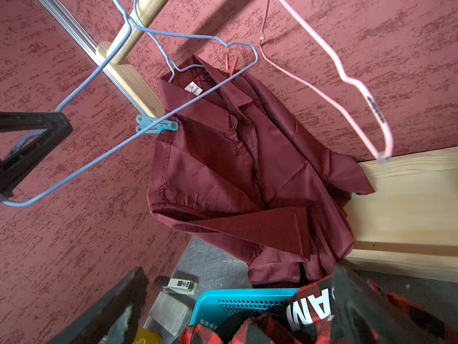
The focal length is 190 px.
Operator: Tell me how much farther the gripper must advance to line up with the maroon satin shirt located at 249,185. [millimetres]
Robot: 285mm along the approach axis.
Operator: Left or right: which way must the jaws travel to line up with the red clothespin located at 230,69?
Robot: Left, as far as I can tell.
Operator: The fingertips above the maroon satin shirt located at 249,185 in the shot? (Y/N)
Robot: N.
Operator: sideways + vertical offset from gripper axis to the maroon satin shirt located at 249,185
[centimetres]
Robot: You'd move 2.2cm to the right and 12.3cm down.
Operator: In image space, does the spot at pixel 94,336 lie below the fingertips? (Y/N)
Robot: Y.
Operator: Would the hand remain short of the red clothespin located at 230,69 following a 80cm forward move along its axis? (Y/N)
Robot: N.
